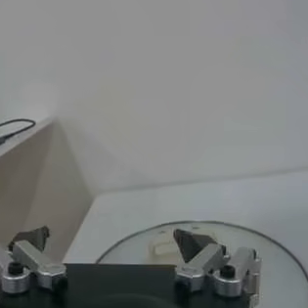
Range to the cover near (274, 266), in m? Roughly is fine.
0.45 m.

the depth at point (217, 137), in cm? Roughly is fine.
71 cm.

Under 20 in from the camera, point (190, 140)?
No.

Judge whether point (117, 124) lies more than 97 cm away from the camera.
No.

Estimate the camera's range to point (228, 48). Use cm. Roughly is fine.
66 cm.

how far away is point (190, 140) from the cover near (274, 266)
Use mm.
327 mm.

